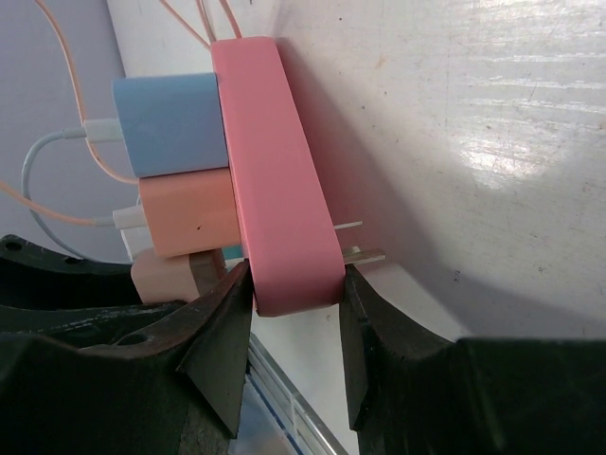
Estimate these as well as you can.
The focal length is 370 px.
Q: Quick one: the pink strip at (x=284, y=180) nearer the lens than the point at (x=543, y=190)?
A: No.
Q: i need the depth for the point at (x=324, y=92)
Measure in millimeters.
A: About 163 millimeters.
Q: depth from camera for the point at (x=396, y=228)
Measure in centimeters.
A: About 14.8 centimeters.
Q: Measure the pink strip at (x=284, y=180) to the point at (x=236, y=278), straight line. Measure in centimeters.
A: About 4.0 centimeters.
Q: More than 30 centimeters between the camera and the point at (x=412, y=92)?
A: No.
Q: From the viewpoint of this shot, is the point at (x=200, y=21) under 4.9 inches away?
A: No.
